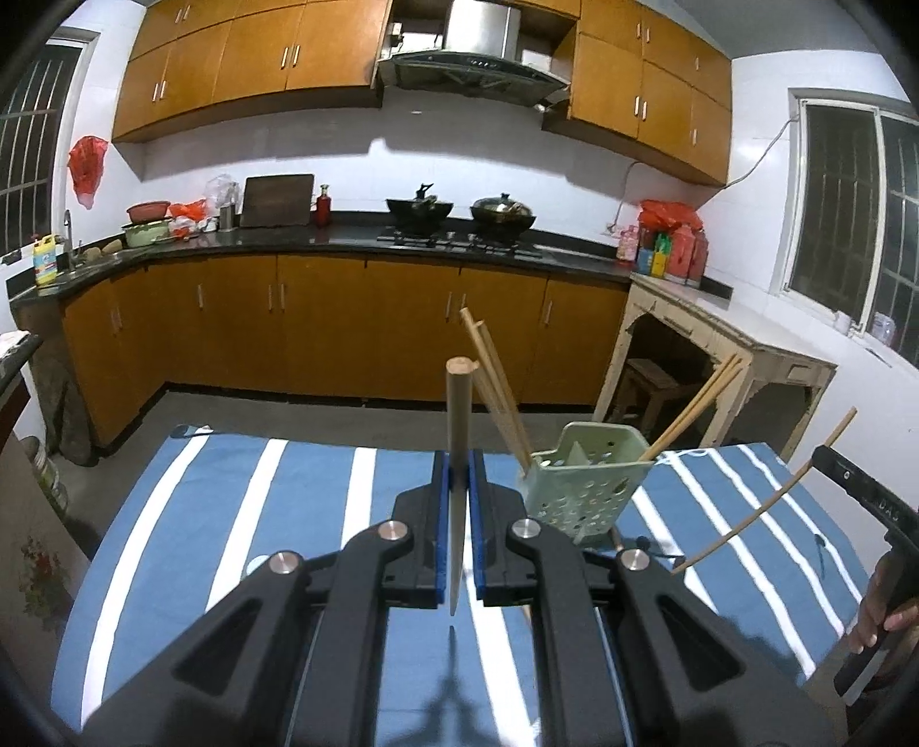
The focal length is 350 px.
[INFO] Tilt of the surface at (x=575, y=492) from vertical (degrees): 4
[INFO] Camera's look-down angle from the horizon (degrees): 28
